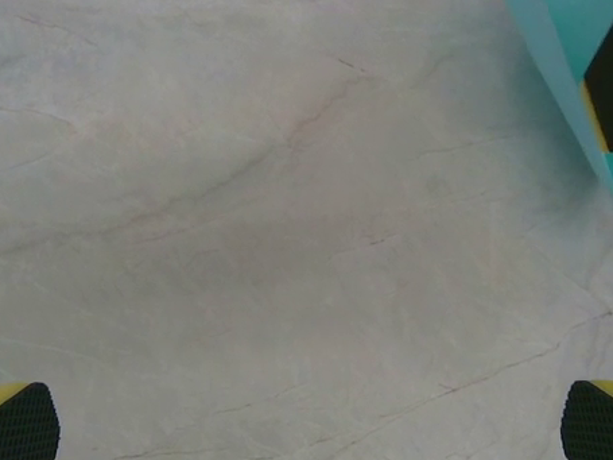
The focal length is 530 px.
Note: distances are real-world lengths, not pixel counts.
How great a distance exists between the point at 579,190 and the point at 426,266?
0.106 metres

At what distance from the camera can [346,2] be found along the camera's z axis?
0.335m

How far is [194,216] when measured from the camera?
0.271 m

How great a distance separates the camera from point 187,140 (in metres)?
0.287

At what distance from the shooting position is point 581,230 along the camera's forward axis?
29.1 cm

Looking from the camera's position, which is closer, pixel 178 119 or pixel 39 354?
pixel 39 354

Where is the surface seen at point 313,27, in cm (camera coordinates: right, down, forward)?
(0.4, -12.6, 32.4)

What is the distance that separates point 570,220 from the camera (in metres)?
0.293

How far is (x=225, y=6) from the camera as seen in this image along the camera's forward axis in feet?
1.061

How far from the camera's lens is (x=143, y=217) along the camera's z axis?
0.268 m

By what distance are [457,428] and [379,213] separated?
0.362 ft

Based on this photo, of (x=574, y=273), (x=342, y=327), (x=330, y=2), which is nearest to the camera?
(x=342, y=327)

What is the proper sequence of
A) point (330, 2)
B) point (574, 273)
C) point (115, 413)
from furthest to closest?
point (330, 2), point (574, 273), point (115, 413)

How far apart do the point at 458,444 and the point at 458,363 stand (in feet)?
0.119

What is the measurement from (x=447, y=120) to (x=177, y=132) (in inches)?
6.13

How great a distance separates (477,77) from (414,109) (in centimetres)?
5.0

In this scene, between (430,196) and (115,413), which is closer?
(115,413)

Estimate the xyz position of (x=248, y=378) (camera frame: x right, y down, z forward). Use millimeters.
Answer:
(-27, 68, 245)

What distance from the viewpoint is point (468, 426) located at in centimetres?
24.7

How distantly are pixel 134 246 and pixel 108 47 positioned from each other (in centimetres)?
12.5

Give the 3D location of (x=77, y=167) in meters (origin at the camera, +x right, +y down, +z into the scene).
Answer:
(-0.120, -0.032, 0.274)

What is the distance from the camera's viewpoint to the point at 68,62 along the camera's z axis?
297mm
